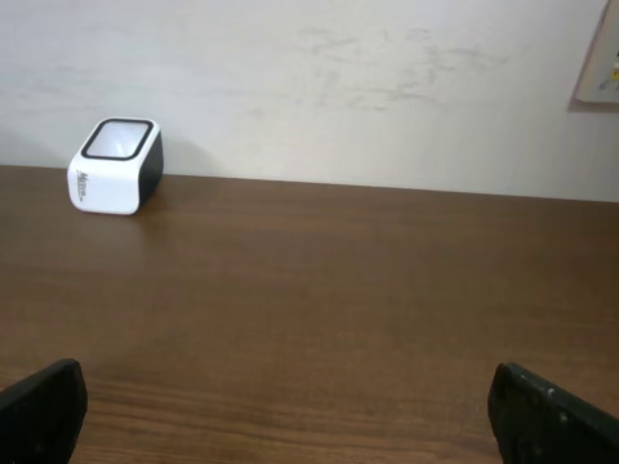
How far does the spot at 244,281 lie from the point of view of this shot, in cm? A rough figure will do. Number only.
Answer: 41
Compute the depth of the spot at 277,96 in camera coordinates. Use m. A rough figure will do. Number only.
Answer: 0.57
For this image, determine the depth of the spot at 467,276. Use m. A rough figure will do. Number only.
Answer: 0.44
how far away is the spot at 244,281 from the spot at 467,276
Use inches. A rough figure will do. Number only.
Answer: 9
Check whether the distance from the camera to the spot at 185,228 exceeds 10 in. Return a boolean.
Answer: True
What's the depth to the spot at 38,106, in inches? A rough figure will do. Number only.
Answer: 23
